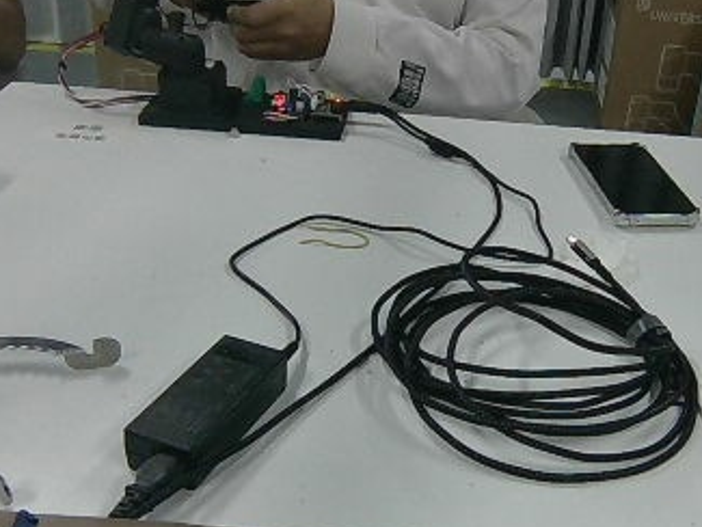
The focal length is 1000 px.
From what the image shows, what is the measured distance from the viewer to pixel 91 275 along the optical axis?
30.13 inches

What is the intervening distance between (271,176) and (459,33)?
1.506 feet

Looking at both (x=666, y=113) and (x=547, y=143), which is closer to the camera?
(x=547, y=143)

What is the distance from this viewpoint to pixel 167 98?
102.3 cm

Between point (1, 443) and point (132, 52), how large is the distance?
0.522 metres

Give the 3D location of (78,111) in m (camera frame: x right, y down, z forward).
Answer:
(-0.267, -0.150, 1.039)

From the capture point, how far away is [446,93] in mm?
1263

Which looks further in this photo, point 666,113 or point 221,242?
point 666,113

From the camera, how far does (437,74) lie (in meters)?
1.248

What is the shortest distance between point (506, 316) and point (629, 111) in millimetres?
2275

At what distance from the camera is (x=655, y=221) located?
0.849 meters

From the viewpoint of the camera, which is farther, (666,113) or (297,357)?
(666,113)

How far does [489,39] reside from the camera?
1.289m

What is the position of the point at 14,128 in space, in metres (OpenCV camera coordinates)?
(-0.315, -0.127, 0.996)

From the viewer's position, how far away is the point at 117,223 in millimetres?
838

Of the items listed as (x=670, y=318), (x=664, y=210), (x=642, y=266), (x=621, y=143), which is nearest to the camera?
(x=670, y=318)

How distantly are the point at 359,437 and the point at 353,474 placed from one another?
0.033 meters

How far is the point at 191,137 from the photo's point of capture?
39.04 inches

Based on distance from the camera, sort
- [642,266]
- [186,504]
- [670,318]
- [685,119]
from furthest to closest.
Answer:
1. [685,119]
2. [642,266]
3. [670,318]
4. [186,504]

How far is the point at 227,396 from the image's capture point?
597mm

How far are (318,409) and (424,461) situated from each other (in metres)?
0.080

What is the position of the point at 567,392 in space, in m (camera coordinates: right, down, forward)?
(0.134, 0.080, 0.612)

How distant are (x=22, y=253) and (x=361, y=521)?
37.9cm
